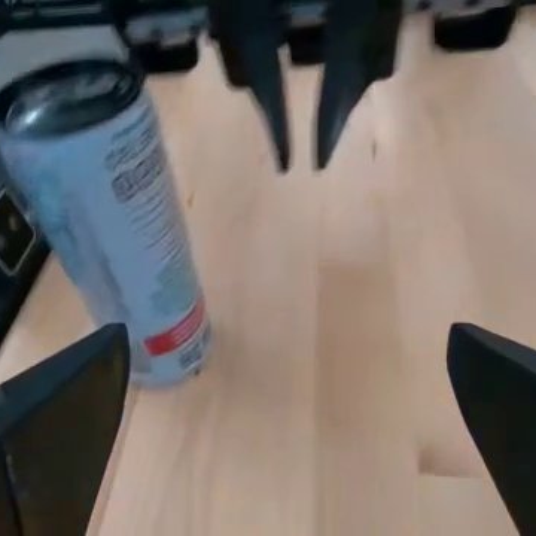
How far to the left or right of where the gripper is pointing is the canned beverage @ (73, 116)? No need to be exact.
7 cm to the left
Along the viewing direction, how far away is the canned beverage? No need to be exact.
16 cm
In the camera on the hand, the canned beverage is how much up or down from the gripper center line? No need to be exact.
5 cm up
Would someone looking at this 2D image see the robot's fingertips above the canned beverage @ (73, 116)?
no
